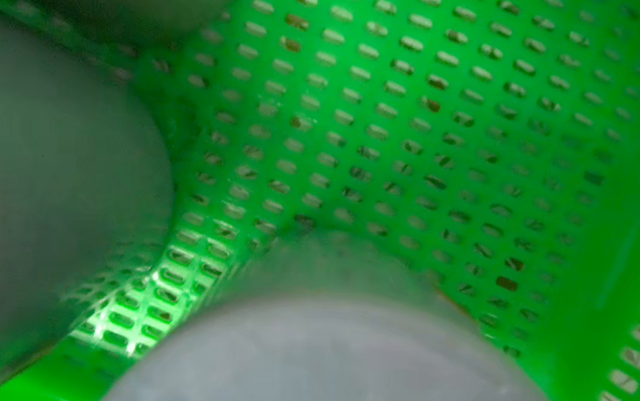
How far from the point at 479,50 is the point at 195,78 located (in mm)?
91

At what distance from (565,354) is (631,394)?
22 millimetres

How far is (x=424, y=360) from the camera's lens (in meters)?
0.051

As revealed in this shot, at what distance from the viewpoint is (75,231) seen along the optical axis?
73mm

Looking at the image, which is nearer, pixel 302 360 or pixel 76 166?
pixel 302 360

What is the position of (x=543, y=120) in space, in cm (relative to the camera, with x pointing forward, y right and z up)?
(13.8, 7.2, 2.4)

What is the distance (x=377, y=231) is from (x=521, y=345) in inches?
2.48

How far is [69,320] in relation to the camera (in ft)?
0.279

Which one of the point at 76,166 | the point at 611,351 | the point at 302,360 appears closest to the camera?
the point at 302,360

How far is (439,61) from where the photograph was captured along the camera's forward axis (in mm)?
138

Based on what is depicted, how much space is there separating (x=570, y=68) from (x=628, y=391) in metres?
0.094

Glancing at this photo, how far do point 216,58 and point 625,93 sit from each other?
13.1cm

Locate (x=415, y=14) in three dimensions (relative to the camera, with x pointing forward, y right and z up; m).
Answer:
(0.134, 0.029, 0.053)

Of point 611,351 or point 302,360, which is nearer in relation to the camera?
point 302,360

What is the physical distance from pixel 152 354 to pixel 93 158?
0.150ft

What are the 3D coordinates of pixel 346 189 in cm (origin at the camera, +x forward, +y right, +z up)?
(14.0, 0.9, 0.3)

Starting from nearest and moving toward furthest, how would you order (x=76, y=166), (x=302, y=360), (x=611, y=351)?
(x=302, y=360) < (x=76, y=166) < (x=611, y=351)

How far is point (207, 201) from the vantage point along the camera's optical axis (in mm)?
136

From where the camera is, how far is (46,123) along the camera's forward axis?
6.8 cm

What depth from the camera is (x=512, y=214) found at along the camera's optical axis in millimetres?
139

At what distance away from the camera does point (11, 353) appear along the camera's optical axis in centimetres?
6.5

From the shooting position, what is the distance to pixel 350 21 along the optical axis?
0.134m
